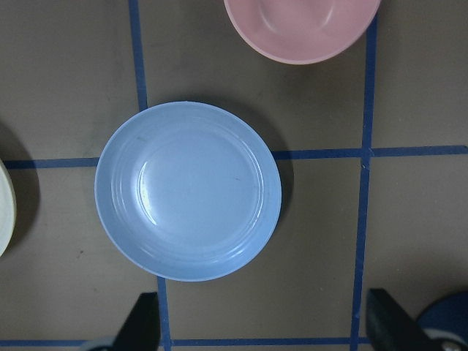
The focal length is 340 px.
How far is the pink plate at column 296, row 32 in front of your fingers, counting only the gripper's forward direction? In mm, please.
197 millimetres
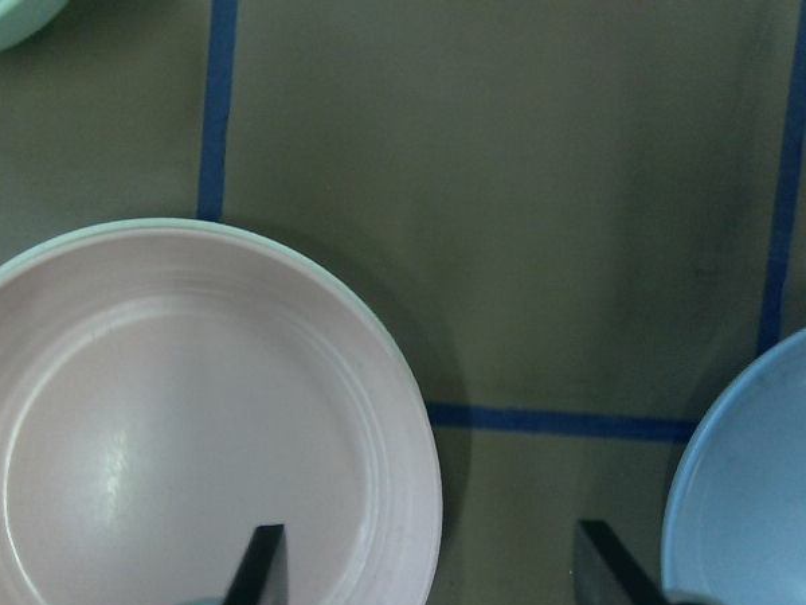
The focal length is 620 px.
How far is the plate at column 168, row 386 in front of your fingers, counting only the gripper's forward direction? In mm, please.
94 millimetres
